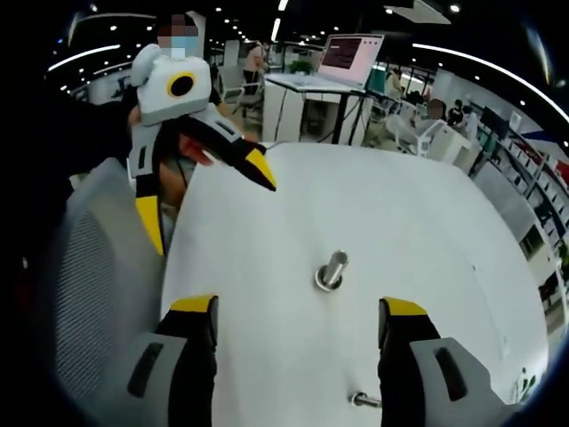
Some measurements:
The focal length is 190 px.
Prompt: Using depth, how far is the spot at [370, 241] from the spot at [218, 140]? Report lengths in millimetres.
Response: 271 millimetres.

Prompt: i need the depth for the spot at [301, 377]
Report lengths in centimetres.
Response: 15.2 centimetres.

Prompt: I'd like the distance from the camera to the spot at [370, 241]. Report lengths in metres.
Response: 0.297 metres.

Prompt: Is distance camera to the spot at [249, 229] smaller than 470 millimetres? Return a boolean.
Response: True

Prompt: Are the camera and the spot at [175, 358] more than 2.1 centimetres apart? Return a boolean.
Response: True

